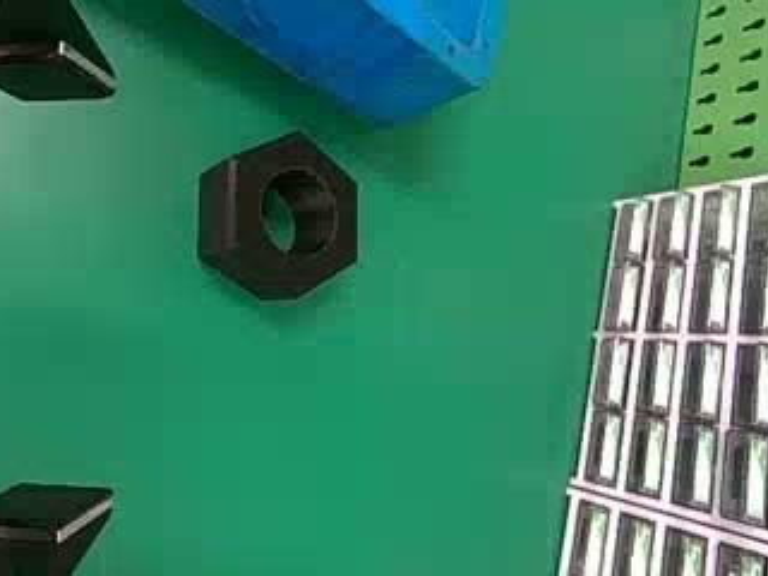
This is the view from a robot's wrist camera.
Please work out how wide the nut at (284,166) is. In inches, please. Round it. Approximately 4 inches.
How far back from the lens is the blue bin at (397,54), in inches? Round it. Around 12 inches.
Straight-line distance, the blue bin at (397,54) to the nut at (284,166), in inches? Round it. Looks like 4 inches.
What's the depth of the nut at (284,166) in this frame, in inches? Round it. Its depth is about 11 inches.
